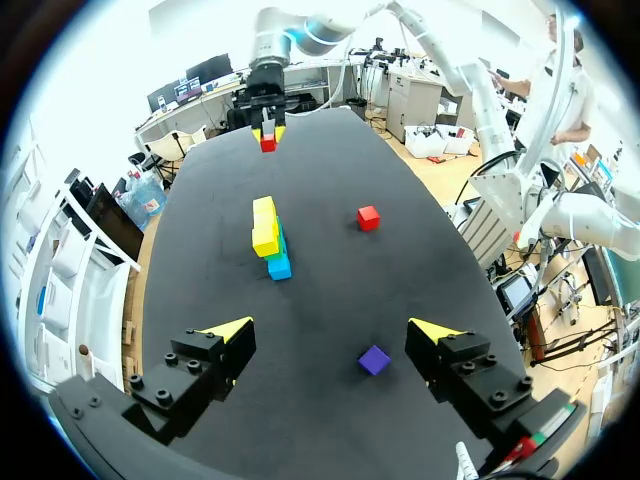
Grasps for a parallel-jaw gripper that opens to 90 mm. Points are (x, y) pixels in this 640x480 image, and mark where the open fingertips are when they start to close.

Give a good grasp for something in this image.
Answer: [[349, 215], [386, 227]]

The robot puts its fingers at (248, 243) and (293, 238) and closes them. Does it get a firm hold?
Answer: Yes

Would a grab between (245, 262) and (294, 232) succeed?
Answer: Yes

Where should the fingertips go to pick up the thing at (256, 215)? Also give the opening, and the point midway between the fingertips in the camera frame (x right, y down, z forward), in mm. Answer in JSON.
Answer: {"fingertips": [[246, 234], [294, 226]], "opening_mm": 80, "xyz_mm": [-94, -22, 321]}

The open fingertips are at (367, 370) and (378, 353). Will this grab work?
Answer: No

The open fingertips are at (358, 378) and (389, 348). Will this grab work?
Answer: Yes

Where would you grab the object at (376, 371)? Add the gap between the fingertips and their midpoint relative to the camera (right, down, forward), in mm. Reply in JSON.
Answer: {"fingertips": [[358, 374], [385, 347]], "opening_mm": 53, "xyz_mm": [58, 160, 252]}

